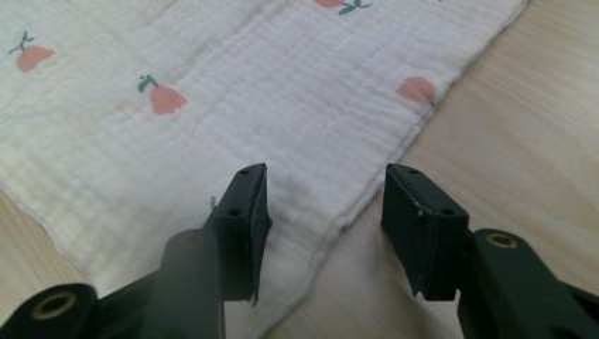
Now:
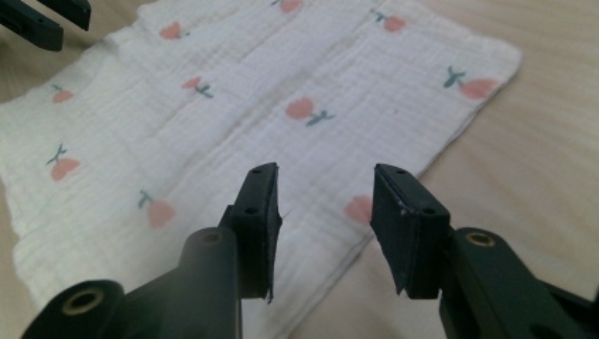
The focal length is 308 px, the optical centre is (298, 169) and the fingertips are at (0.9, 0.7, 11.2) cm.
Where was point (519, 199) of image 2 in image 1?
[541, 161]
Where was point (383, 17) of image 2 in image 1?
out of view
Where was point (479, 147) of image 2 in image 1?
[494, 99]
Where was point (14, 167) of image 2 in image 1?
out of view
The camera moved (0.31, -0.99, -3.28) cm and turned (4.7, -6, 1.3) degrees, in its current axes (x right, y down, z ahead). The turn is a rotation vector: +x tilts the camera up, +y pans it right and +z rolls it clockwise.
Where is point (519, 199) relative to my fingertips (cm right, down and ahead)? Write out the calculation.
In image 1: (541, 161)
Lens distortion: small
With the camera's turn undone = (541, 161) rotated by (-4.7, 6, -1.3) degrees = (598, 180)
Shift in x = 598 − 519 = 79 px
Pixels from centre = 598 − 298 = 300 px
Depth = (focal length × move right − pixels from centre × move ahead) ÷ shift = (308 × 0.31 − 300 × (-3.28)) ÷ 79 = (95.48 − (-984)) ÷ 79 = 1079.48 ÷ 79 = 13.7 cm
Right of the camera = (x − centre x) × depth ÷ focal length = (519 − 298) × 13.7 ÷ 308 = 9.8 cm
Down from the camera = (y − centre y) × depth ÷ focal length = (199 − 169) × 13.7 ÷ 308 = 1.3 cm
Offset = (right, down, depth) − fingertips = (9.8, 1.3, 13.7) − (0.9, 0.7, 11.2) = (8.9, 0.6, 2.5) cm
Would the fingertips close on that exact spot? no
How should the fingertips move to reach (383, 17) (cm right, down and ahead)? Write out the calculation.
In image 1: out of view, so can't triangulate
Depth ≈ 21.5 cm
Right of the camera = (x − centre x) × depth ÷ focal length = (383 − 298) × 21.5 ÷ 308 = 5.9 cm
Down from the camera = (y − centre y) × depth ÷ focal length = (17 − 169) × 21.5 ÷ 308 = -10.6 cm
Offset = (right, down, depth) − fingertips = (5.9, -10.6, 21.5) − (0.9, 0.7, 11.2) = (5.0, -11.3, 10.3) cm
Would the fingertips close on that exact spot? no
